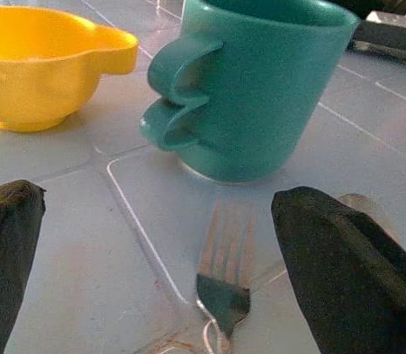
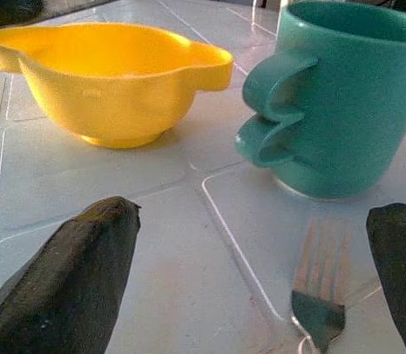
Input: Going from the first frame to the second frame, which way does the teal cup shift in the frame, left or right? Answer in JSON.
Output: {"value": "right"}
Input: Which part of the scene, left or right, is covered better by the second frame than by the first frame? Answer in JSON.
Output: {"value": "left"}
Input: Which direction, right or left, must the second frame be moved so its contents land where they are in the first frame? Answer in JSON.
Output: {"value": "left"}
